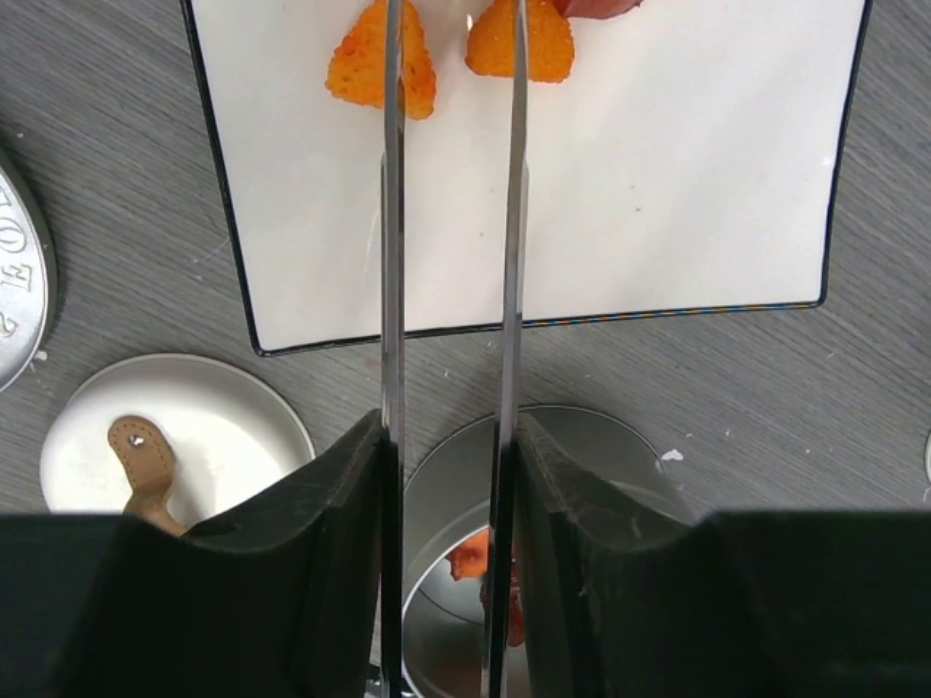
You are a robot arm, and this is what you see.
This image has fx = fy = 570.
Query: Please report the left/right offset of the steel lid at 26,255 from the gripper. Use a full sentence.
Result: The side-to-side move that centers the gripper on the steel lid at 26,255 is 0.157 metres left.
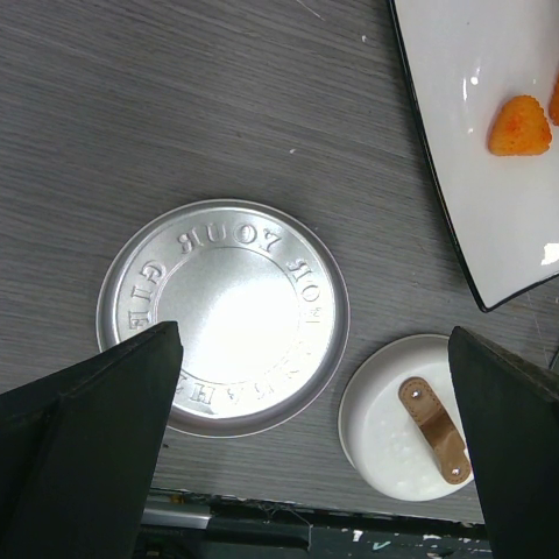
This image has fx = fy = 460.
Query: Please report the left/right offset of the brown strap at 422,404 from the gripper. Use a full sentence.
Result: The side-to-side move that centers the gripper on the brown strap at 422,404 is 0.063 metres right.
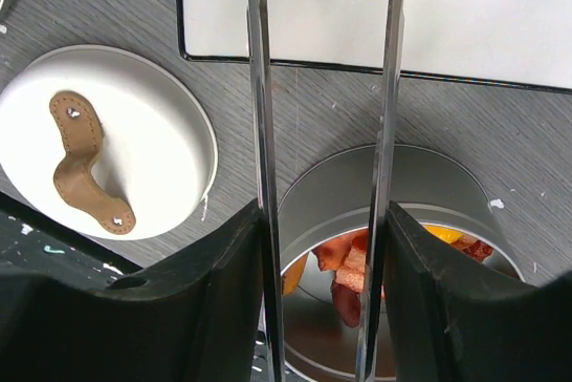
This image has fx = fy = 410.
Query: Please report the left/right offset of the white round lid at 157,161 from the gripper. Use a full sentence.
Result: The side-to-side move that centers the gripper on the white round lid at 157,161 is 0.084 metres left.
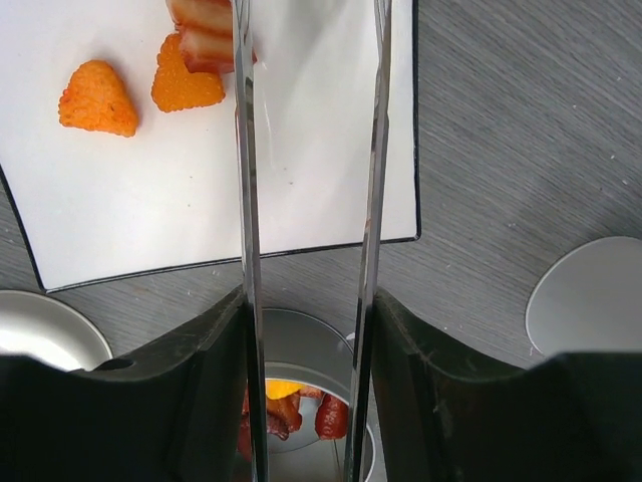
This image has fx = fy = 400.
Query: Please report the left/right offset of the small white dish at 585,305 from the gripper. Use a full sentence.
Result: The side-to-side move that centers the gripper on the small white dish at 585,305 is 0.189 metres right.
